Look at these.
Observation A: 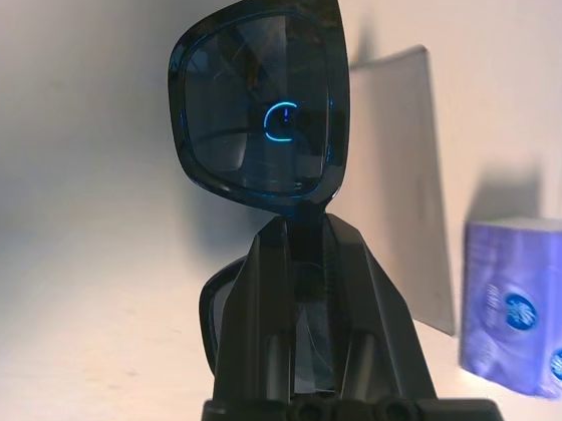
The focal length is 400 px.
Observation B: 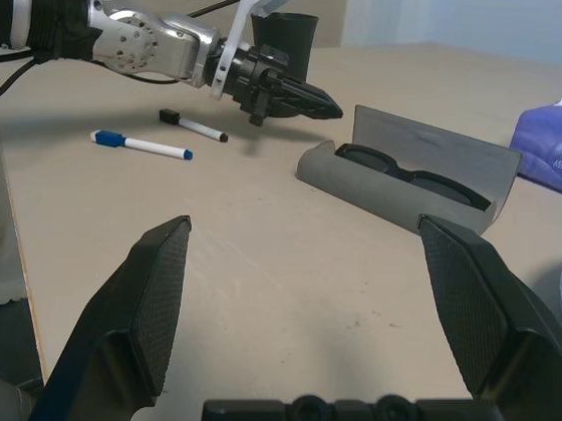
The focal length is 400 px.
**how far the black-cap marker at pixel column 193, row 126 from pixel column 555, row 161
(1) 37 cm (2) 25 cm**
(1) 37 cm

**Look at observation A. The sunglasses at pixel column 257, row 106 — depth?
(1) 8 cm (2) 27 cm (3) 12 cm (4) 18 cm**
(3) 12 cm

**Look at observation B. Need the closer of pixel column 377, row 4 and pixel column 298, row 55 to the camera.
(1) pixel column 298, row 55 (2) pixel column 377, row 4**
(1) pixel column 298, row 55

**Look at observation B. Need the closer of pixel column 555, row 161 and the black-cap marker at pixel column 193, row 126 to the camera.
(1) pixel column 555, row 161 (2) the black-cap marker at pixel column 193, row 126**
(1) pixel column 555, row 161

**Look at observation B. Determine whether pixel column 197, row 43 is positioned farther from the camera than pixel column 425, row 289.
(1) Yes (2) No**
(1) Yes

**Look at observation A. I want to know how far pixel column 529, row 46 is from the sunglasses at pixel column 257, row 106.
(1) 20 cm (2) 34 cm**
(2) 34 cm

